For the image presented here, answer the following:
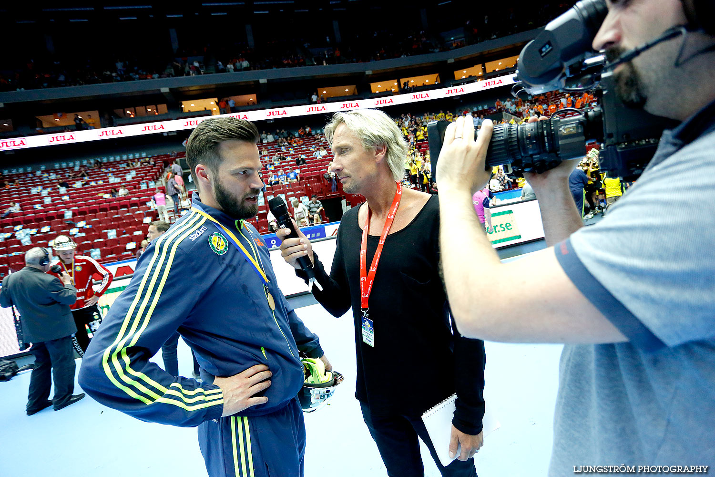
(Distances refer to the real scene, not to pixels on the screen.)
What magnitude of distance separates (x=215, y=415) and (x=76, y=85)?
2411 cm

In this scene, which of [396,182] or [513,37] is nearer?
[396,182]

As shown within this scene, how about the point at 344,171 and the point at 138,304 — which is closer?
the point at 138,304

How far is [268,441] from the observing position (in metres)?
1.30

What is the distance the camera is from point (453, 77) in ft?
90.9

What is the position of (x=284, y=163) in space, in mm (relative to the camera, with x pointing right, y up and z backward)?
(-3739, 3862, -18000)

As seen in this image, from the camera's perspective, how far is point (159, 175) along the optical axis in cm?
1817

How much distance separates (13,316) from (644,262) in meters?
6.03

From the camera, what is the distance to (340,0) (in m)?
26.5

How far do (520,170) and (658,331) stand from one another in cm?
53

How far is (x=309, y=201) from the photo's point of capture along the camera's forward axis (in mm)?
11555

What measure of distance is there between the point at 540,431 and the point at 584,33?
250 centimetres

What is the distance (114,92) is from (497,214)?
21170mm

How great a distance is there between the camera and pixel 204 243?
1.25 m

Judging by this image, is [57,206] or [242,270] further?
[57,206]

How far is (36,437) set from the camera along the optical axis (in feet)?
10.5

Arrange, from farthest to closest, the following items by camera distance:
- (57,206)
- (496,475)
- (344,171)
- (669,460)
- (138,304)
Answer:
1. (57,206)
2. (496,475)
3. (344,171)
4. (138,304)
5. (669,460)

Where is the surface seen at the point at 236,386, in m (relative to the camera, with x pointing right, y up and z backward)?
(-0.41, -0.50, -1.20)

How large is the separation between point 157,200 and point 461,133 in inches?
477

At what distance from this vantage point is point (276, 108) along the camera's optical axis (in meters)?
21.5

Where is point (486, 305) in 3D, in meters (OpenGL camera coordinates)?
(0.19, -0.10, -0.51)

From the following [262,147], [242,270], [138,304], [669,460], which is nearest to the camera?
[669,460]

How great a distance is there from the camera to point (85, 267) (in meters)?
4.33
